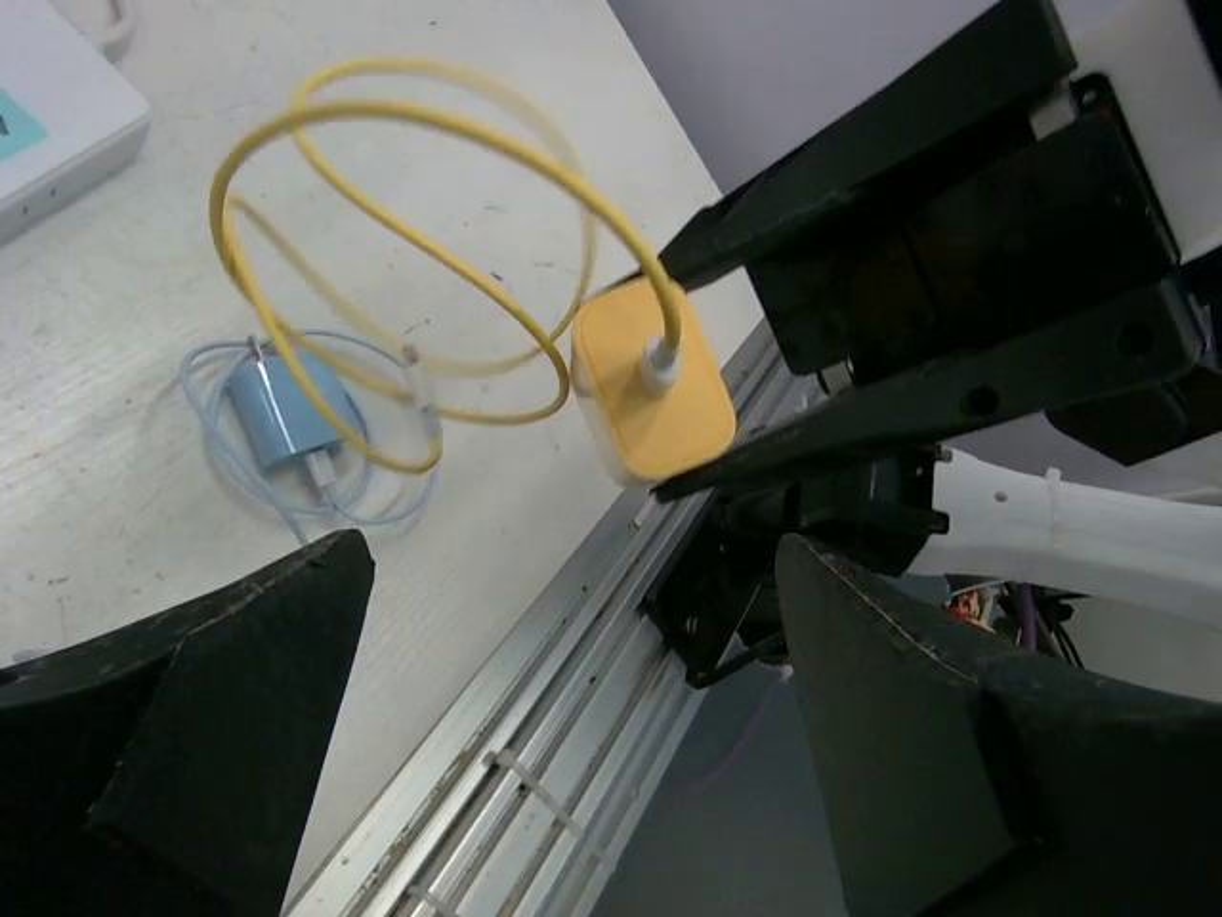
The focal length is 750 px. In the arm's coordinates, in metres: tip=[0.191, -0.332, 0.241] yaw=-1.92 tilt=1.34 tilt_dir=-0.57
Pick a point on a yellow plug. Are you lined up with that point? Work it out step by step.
Yellow plug: pixel (655, 428)
Where the gripper would land if lowered vertically: (213, 653)
Error right in the picture ~ 0.019 m
Error up in the picture ~ 0.029 m
Picture right, in the arm's axes = (cos(yaw), sin(yaw)) = (cos(-1.92), sin(-1.92)) = (-0.342, -0.940)
Picture up, in the arm's axes = (-sin(yaw), cos(yaw)) = (0.940, -0.342)
Move = error right * picture right + error up * picture up = 0.019 * (-0.342, -0.940) + 0.029 * (0.940, -0.342) = (0.021, -0.028) m
Goal = tip + move = (0.191, -0.332) + (0.021, -0.028) = (0.212, -0.360) m
Distance to move = sqrt(0.021**2 + (-0.028)**2) = 0.035 m
Lined up (within 0.02 m)? 0.035 >= 0.02, so no
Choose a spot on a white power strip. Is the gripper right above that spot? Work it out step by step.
White power strip: pixel (73, 119)
Where the gripper would land if lowered vertically: (213, 653)
Error right in the picture ~ -0.097 m
Error up in the picture ~ 0.187 m
Picture right, in the arm's axes = (cos(yaw), sin(yaw)) = (cos(-1.92), sin(-1.92)) = (-0.342, -0.940)
Picture up, in the arm's axes = (-sin(yaw), cos(yaw)) = (0.940, -0.342)
Move = error right * picture right + error up * picture up = -0.097 * (-0.342, -0.940) + 0.187 * (0.940, -0.342) = (0.209, 0.027) m
Goal = tip + move = (0.191, -0.332) + (0.209, 0.027) = (0.400, -0.305) m
Distance to move = sqrt(0.209**2 + 0.027**2) = 0.211 m
Lined up (within 0.02 m)? 0.211 >= 0.02, so no
